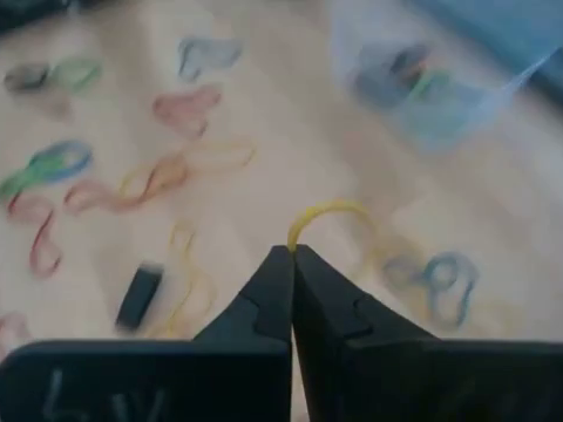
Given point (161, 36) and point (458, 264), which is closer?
point (458, 264)

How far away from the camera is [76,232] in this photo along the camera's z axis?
0.38 m

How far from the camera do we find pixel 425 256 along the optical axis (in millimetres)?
375

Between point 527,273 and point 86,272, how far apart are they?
416 millimetres

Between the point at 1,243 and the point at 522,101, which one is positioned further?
the point at 522,101

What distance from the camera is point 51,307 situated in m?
0.34

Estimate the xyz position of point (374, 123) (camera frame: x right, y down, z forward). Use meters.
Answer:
(0.107, -0.101, 0.453)

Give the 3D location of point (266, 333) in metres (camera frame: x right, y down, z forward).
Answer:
(-0.003, 0.020, 0.064)

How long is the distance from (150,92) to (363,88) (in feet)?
0.87

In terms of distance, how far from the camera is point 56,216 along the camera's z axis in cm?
39.0

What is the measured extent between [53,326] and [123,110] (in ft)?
0.87

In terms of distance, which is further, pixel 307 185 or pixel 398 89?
pixel 398 89

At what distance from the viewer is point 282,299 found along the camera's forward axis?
0.257 feet

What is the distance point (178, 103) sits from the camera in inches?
18.41

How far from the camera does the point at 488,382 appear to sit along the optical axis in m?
0.04

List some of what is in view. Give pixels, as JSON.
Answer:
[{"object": "yellow band", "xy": [336, 205]}]

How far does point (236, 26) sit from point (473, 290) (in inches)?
17.61

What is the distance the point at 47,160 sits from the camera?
42.4cm
